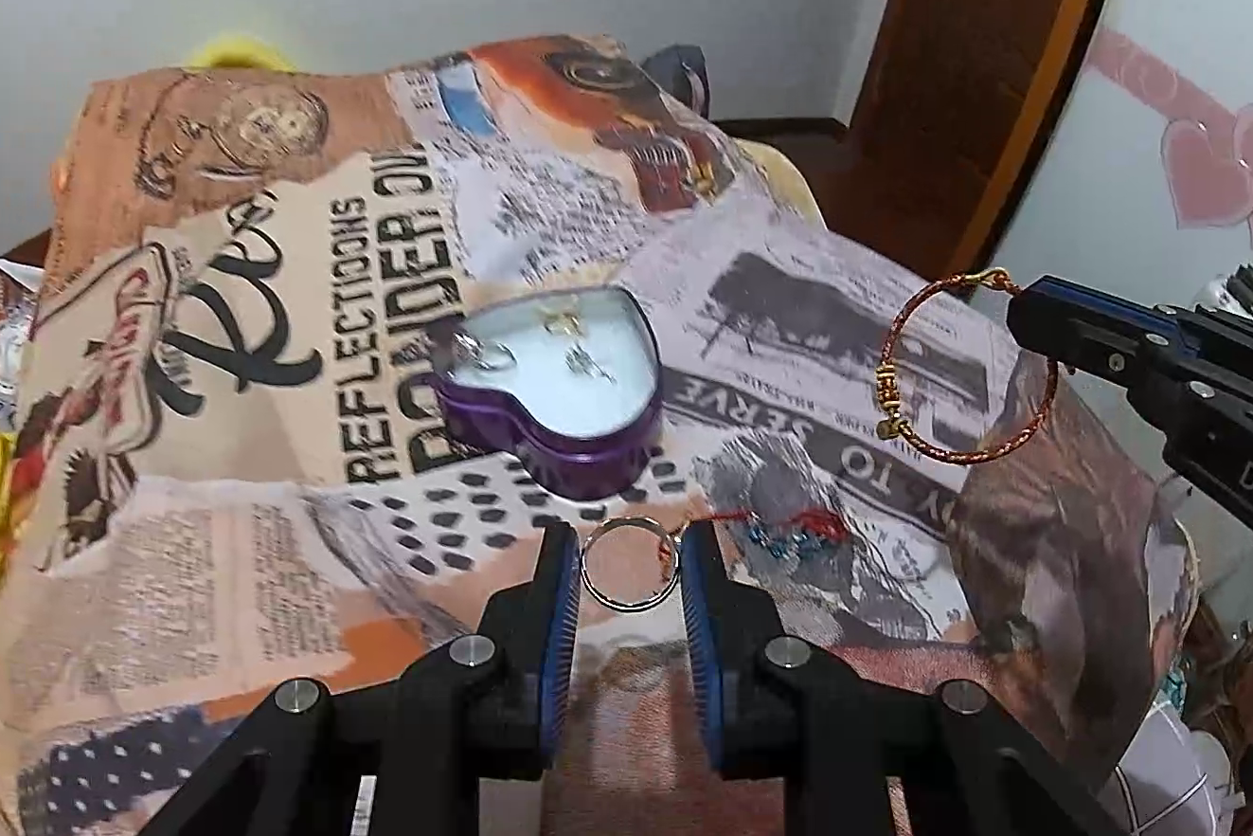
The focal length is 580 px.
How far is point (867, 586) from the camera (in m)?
0.206
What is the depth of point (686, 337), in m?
0.302
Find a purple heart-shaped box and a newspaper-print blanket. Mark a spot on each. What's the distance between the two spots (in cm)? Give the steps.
Purple heart-shaped box: at (555, 380), depth ≈ 24.6 cm
Newspaper-print blanket: at (244, 500), depth ≈ 18.1 cm
Difference in the image plane ≈ 12.2 cm
Depth difference = 24.6 − 18.1 = 6.5 cm
Straight-line distance = √(difference in the image plane² + depth difference²) = √(12.2² + 6.5²) = 13.8 cm
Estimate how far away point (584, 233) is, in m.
0.368
